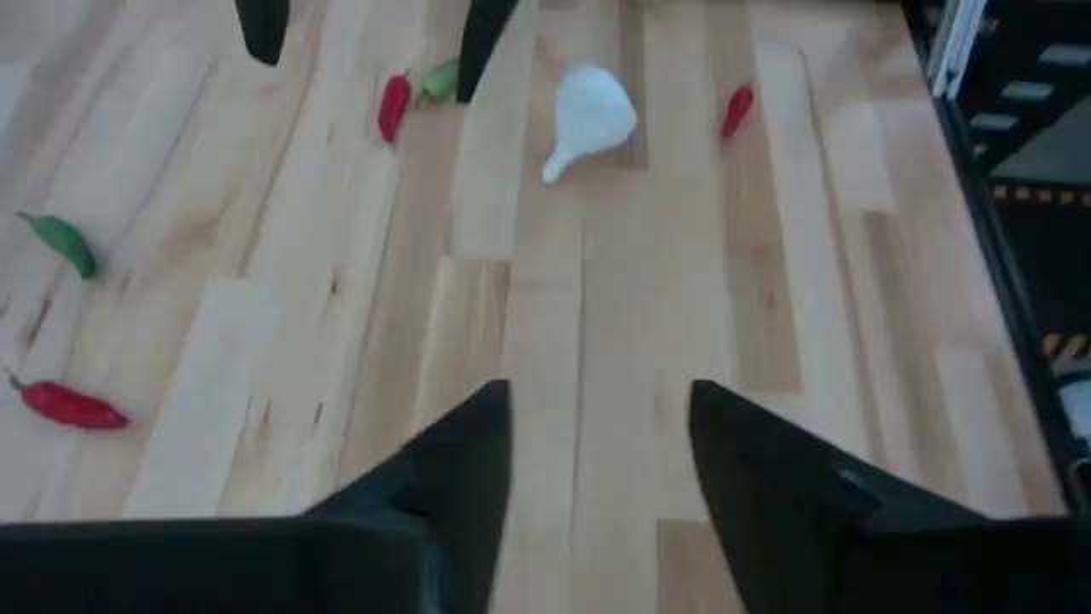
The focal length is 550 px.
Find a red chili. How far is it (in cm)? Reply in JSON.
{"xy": [70, 408], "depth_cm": 27.3}
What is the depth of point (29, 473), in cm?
26.8
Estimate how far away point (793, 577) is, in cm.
6.9
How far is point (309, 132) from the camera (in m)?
0.369
